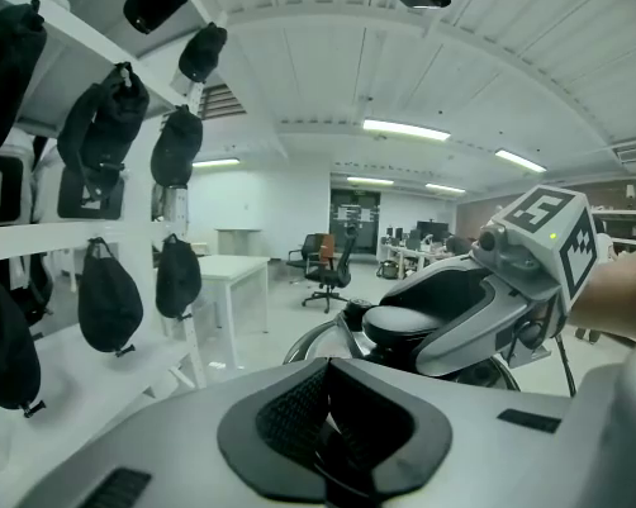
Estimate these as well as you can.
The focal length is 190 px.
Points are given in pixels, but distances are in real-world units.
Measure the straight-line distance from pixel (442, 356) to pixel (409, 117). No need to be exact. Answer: 3.5 metres
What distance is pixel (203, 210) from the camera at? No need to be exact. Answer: 4.2 metres
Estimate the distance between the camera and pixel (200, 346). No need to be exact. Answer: 1.6 metres
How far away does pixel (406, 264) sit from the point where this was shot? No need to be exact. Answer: 4.3 metres
